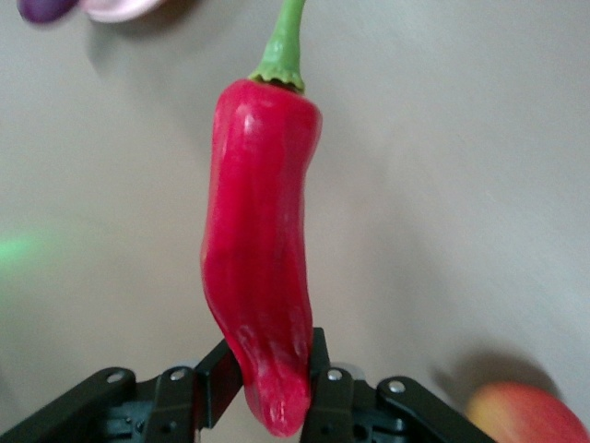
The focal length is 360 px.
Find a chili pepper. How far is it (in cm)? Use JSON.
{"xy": [267, 128], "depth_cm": 9.5}
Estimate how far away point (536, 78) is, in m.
0.235
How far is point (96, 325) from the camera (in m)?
0.433
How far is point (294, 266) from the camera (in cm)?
11.1
